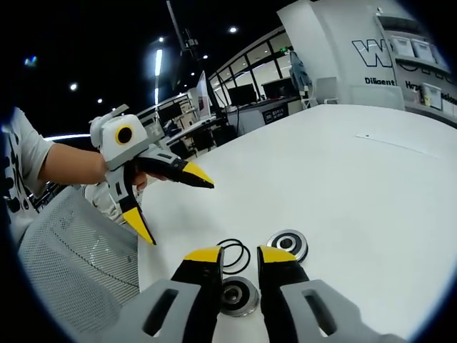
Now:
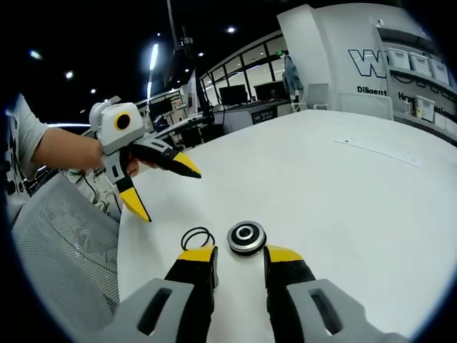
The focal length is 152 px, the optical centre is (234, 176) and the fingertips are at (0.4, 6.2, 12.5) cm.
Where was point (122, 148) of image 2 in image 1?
[126, 162]
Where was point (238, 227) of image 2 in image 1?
[278, 238]
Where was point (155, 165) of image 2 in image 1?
[163, 177]
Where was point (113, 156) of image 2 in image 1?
[117, 172]
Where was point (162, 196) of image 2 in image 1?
[173, 208]
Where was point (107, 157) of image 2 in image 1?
[111, 173]
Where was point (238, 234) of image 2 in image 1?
[279, 245]
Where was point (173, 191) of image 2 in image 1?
[184, 202]
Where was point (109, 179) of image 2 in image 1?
[113, 197]
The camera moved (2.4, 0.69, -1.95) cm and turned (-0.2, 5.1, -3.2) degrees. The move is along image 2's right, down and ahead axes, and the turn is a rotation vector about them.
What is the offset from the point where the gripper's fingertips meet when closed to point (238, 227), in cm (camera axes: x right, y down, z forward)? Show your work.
In image 1: (278, 238)
Lens distortion: too large to triangulate
Depth ≈ 17.0 cm
Right of the camera ≈ 0.5 cm
Down from the camera ≈ 6.0 cm
From the fingertips = (right, down, depth) - fingertips = (0.5, 6.0, 17.0) - (0.4, 6.2, 12.5) = (0.1, -0.2, 4.5) cm
Between the fingers? no
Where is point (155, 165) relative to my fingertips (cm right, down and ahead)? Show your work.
In image 1: (163, 177)
Lens distortion: small
Corrected for the turn = (163, 177) rotated by (0.2, -5.1, 3.2) degrees = (146, 172)
Disparity in x = 146 - 155 = -9 px, too small to triangulate
Depth ≈ 22.5 cm
Right of the camera ≈ -13.1 cm
Down from the camera ≈ -1.8 cm
From the fingertips = (right, down, depth) - fingertips = (-13.1, -1.8, 22.5) - (0.4, 6.2, 12.5) = (-13.5, -8.0, 10.0) cm
Between the fingers? no
